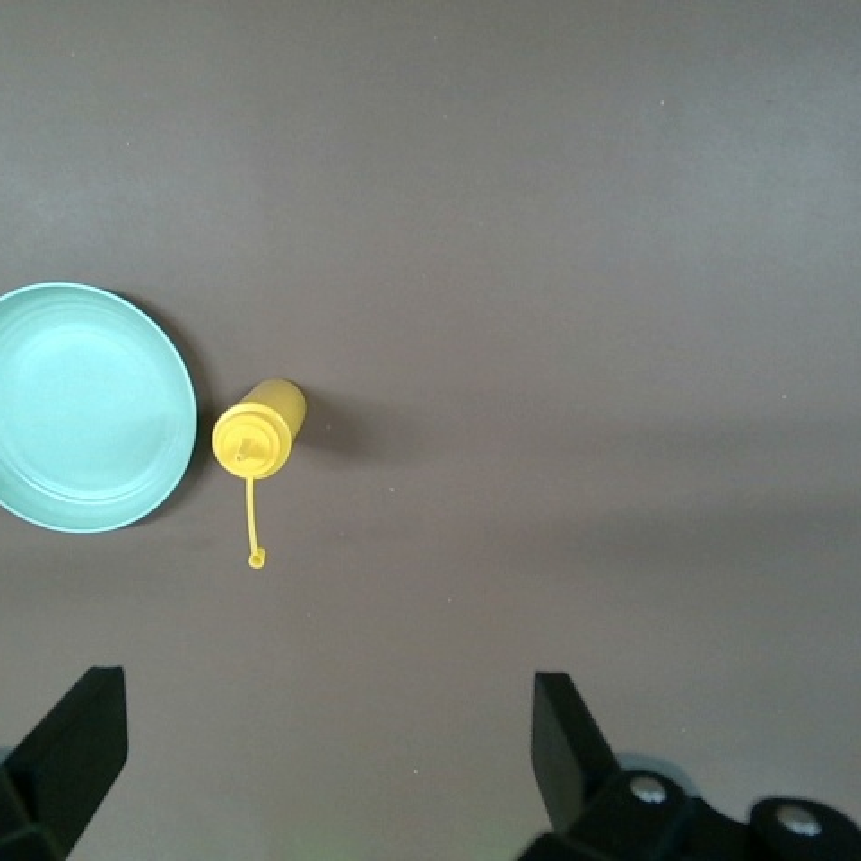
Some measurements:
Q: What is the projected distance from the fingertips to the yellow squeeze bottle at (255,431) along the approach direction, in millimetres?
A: 254 millimetres
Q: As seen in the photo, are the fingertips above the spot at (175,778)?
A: yes
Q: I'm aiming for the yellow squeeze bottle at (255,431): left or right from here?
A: left
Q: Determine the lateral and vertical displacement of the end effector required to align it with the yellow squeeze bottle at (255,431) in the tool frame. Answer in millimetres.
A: 61 millimetres left / 32 millimetres up
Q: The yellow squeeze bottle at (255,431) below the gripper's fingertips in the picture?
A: no
